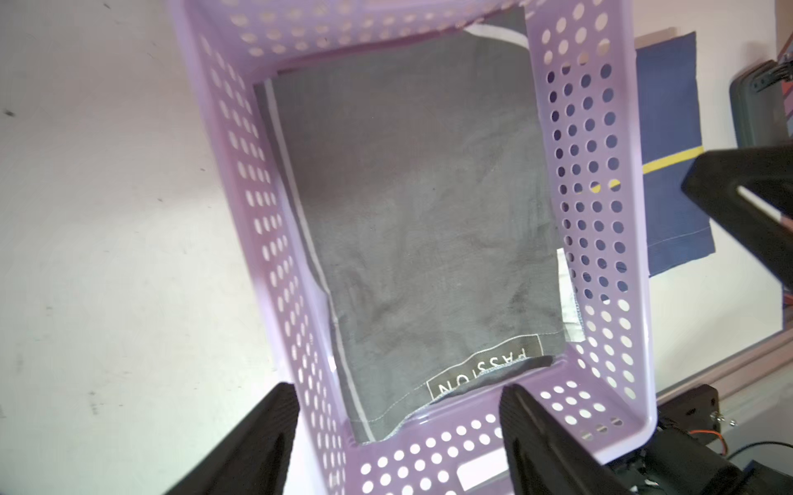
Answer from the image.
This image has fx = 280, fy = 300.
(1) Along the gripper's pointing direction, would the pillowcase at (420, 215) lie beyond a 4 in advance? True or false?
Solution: true
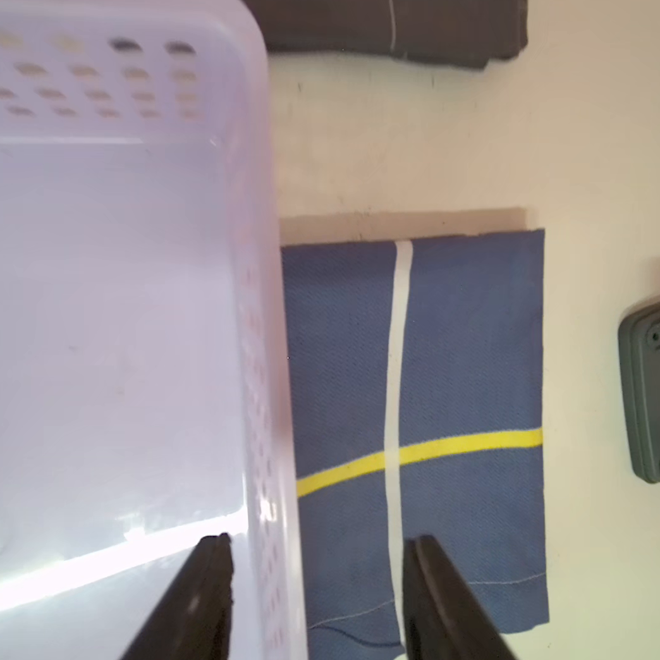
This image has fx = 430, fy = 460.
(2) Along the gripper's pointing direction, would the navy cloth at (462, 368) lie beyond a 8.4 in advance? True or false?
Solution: false
